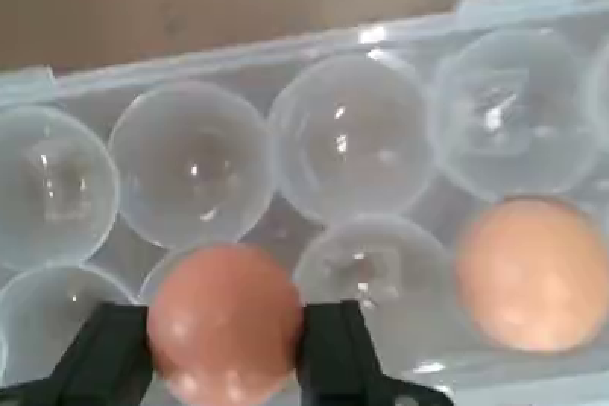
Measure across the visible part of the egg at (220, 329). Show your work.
Physical size: about 3.3 cm
Endpoints: (148, 329), (299, 329)
Size in pixels = 299 - 148 = 151 px
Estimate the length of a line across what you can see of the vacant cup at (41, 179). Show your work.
Physical size: about 5.1 cm
Endpoints: (27, 107), (59, 264)
Size in pixels = sqrt((59 - 27)^2 + (264 - 107)^2) = 160 px
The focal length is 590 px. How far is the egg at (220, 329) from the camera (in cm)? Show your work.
Distance = focal length * physical size / size in pixels = 590 * 3.3 / 151 = 12.9 cm
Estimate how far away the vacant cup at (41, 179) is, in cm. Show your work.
Distance = focal length * physical size / size in pixels = 590 * 5.1 / 160 = 18.8 cm
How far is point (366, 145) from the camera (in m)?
0.181
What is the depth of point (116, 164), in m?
0.176
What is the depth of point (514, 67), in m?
0.172
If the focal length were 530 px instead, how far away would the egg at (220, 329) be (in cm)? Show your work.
Distance = focal length * physical size / size in pixels = 530 * 3.3 / 151 = 11.6 cm
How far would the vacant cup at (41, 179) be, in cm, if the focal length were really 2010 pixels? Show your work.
Distance = focal length * physical size / size in pixels = 2010 * 5.1 / 160 = 64.1 cm
